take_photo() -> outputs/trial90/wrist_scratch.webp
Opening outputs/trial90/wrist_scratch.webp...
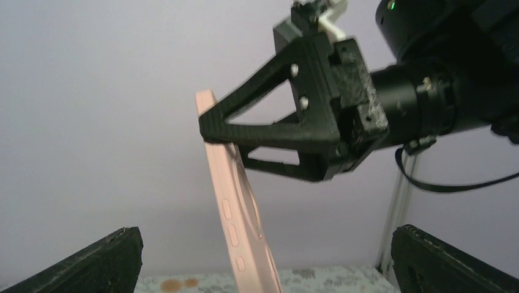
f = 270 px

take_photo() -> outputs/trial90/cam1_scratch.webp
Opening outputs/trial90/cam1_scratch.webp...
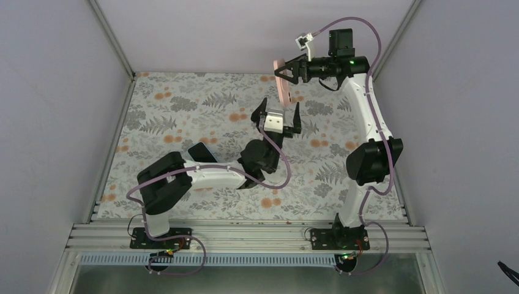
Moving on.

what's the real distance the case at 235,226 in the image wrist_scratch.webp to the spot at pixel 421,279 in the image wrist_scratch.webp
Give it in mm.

About 85mm.

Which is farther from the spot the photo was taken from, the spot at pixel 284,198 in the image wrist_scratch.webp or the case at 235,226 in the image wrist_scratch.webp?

The spot at pixel 284,198 in the image wrist_scratch.webp.

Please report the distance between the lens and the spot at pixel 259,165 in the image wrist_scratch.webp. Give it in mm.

About 229mm.

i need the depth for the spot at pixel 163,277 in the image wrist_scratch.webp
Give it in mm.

About 545mm.

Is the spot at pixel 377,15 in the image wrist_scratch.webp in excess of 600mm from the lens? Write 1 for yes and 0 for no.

0

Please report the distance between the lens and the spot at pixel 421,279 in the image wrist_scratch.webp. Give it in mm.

About 79mm.

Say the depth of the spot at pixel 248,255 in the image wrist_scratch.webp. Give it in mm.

About 131mm.

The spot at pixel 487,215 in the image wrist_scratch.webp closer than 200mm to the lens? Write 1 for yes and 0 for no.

0

